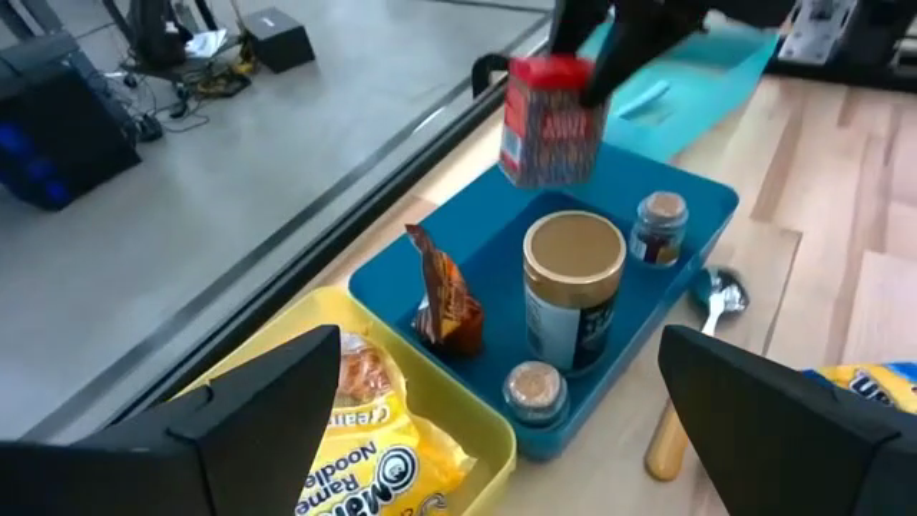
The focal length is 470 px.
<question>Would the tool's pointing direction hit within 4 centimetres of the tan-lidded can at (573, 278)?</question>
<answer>no</answer>
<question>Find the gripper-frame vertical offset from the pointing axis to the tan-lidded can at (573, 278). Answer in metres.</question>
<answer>0.040 metres down</answer>
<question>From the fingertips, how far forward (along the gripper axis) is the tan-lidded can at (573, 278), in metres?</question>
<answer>0.141 metres</answer>
